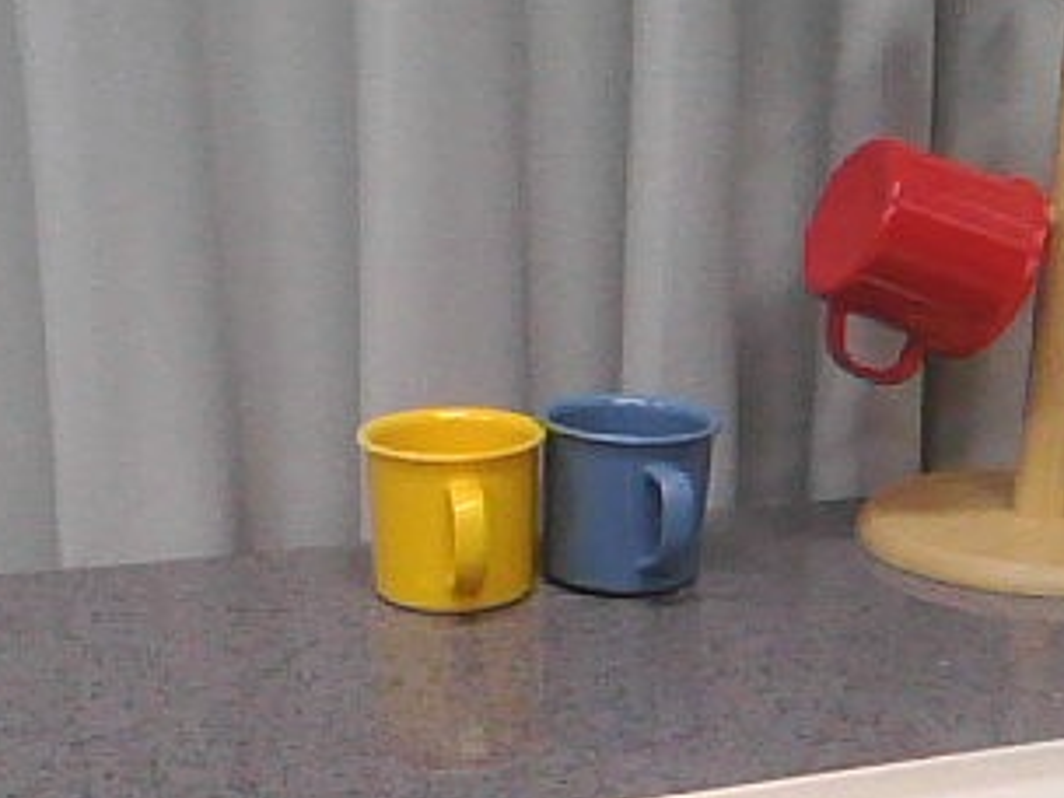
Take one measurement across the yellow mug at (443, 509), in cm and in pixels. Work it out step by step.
Real span ≈ 6.7 cm
Edge pixels: (372, 509), (537, 509)
Apparent span = 537 - 372 = 165 px
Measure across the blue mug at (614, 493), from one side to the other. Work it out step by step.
Real span ≈ 6.7 cm
Edge pixels: (547, 493), (705, 493)
Apparent span = 705 - 547 = 158 px
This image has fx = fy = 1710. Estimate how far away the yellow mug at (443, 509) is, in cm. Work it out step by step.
Distance from the camera = focal length * real span / apparent span = 1710 * 6.7 / 165 = 69.4 cm
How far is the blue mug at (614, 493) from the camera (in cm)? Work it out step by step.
Distance from the camera = focal length * real span / apparent span = 1710 * 6.7 / 158 = 72.5 cm
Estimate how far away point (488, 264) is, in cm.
76.3
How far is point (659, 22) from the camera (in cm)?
73.5
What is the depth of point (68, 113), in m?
0.690
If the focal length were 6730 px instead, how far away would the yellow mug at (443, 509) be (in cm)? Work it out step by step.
Distance from the camera = focal length * real span / apparent span = 6730 * 6.7 / 165 = 273.3 cm
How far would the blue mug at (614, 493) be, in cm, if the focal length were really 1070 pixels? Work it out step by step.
Distance from the camera = focal length * real span / apparent span = 1070 * 6.7 / 158 = 45.4 cm
